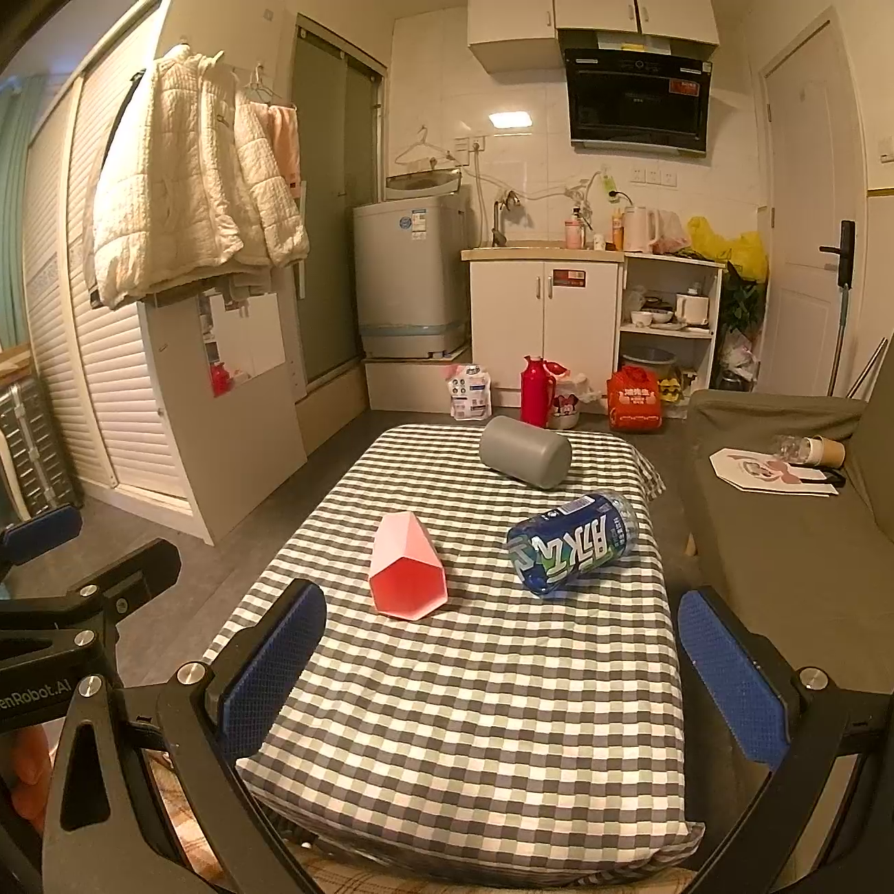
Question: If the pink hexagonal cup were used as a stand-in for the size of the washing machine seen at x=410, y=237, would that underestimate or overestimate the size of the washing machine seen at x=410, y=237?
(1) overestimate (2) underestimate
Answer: (2) underestimate

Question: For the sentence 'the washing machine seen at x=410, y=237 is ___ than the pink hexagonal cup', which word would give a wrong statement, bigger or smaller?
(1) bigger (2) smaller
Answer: (2) smaller

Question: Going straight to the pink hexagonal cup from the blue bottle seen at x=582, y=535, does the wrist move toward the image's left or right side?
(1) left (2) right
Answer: (1) left

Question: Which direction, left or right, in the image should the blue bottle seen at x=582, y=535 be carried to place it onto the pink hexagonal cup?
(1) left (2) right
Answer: (1) left

